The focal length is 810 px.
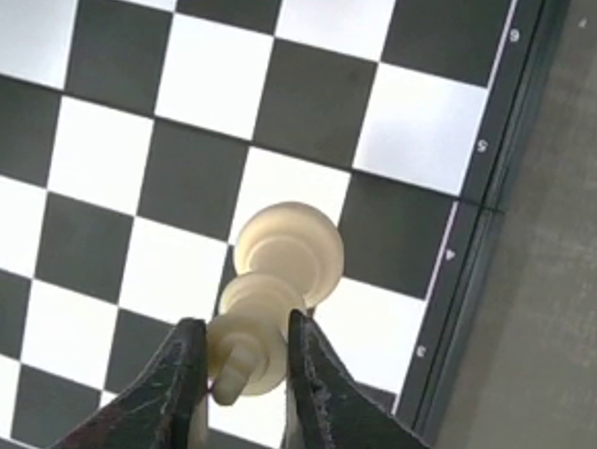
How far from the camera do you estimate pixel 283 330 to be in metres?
0.16

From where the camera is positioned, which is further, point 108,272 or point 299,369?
point 108,272

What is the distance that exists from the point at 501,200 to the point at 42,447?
201 mm

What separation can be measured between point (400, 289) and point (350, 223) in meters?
0.03

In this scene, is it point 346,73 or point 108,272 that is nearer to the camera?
point 346,73

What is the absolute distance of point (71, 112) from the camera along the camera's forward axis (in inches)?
11.20

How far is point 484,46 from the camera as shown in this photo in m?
0.25

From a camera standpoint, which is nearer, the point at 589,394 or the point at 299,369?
the point at 299,369

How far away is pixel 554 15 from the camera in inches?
9.71

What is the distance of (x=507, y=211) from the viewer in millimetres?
282

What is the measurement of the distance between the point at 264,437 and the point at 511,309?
10.0cm

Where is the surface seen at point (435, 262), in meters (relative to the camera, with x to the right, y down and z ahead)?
(0.045, 0.013, 0.270)

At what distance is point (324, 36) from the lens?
261 millimetres

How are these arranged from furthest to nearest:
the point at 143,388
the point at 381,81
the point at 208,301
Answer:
the point at 208,301
the point at 381,81
the point at 143,388

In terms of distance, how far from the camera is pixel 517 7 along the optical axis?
0.25 meters

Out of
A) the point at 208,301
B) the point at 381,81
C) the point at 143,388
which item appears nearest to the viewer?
the point at 143,388

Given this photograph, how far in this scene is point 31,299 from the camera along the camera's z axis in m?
0.30

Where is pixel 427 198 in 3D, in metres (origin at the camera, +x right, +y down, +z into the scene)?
(0.042, -0.008, 0.266)

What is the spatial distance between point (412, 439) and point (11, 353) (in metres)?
0.26

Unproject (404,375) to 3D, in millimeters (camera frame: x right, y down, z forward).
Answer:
(36, 52, 280)

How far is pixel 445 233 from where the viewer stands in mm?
267

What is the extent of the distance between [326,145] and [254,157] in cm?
2.5
